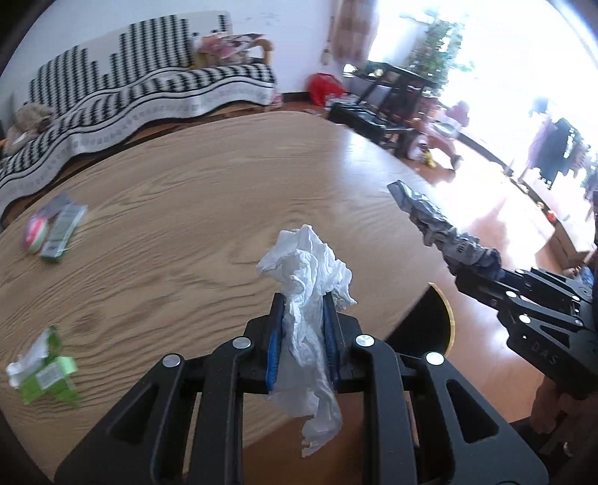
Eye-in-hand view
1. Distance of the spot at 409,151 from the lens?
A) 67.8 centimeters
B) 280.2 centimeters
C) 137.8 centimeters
C) 137.8 centimeters
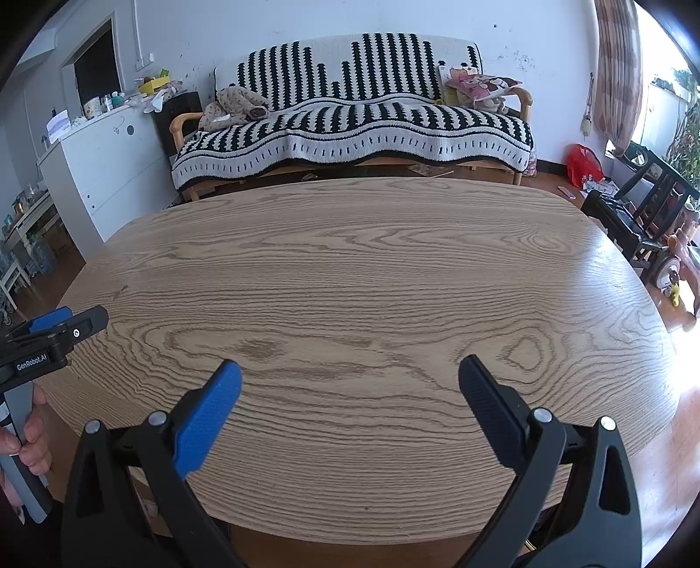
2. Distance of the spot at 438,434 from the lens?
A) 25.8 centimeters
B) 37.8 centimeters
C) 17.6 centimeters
C) 17.6 centimeters
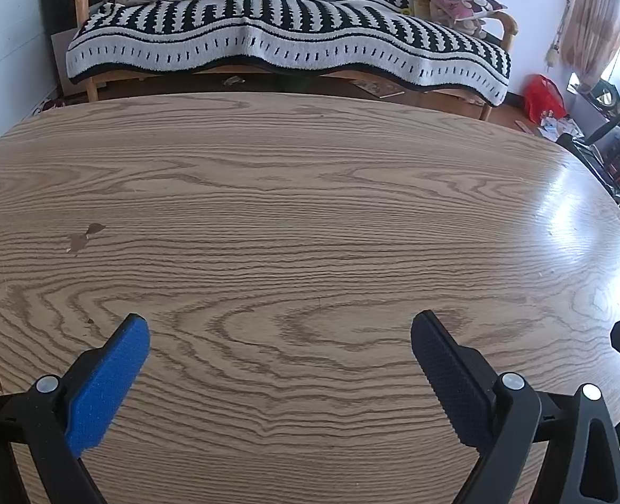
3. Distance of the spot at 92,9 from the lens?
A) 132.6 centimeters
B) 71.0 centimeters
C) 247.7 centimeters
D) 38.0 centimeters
B) 71.0 centimeters
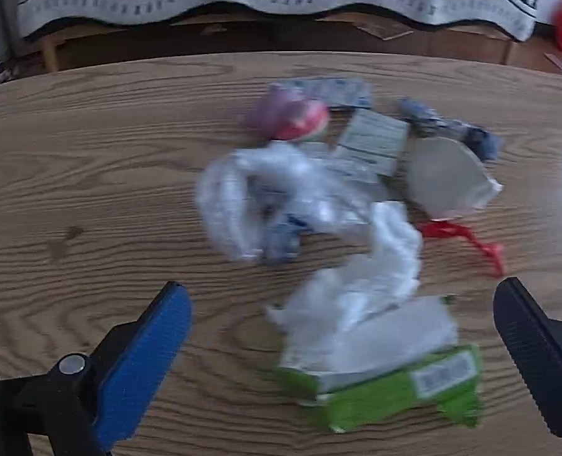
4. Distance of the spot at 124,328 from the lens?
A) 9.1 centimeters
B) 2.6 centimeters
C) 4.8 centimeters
A) 9.1 centimeters
